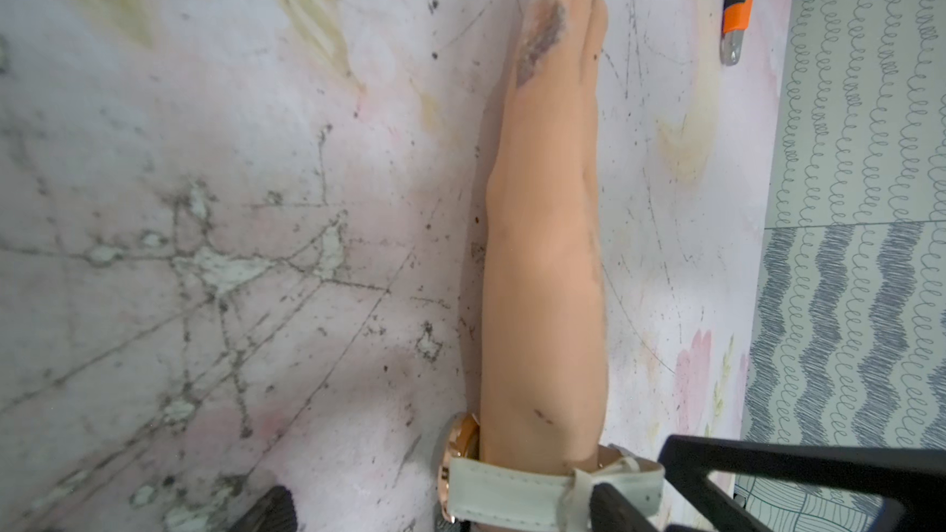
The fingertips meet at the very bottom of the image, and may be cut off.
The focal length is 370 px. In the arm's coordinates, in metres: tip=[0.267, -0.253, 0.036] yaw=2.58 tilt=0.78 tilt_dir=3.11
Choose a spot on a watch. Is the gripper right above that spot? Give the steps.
Watch: pixel (489, 495)
Spot straight below the gripper: (393, 470)
Offset right in the picture ~ 0.015 m
Offset up in the picture ~ -0.001 m
Picture right, in the arm's axes = (cos(yaw), sin(yaw)) = (cos(2.58), sin(2.58)) = (-0.846, 0.533)
Picture up, in the arm's axes = (-sin(yaw), cos(yaw)) = (-0.533, -0.846)
Move = offset right * picture right + offset up * picture up = 0.015 * (-0.846, 0.533) + (-0.001) * (-0.533, -0.846) = (-0.012, 0.009) m
New position = tip + move = (0.267, -0.253) + (-0.012, 0.009) = (0.255, -0.244) m
Length of the move = sqrt((-0.012)**2 + 0.009**2) = 0.015 m
Lined up (within 0.02 m)? 0.015 < 0.02, so yes
